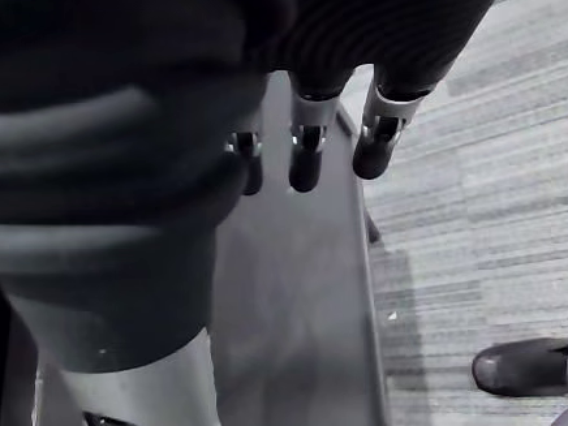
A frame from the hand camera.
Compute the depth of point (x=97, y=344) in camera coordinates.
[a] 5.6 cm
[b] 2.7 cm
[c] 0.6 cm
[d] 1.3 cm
a
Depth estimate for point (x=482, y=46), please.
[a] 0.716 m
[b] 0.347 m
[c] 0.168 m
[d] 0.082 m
a
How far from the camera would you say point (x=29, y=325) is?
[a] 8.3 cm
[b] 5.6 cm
b
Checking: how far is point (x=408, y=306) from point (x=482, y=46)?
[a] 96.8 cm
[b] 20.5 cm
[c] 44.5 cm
c
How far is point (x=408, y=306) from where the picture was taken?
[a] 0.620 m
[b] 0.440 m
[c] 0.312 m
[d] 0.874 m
a
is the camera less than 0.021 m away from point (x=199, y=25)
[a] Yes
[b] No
b
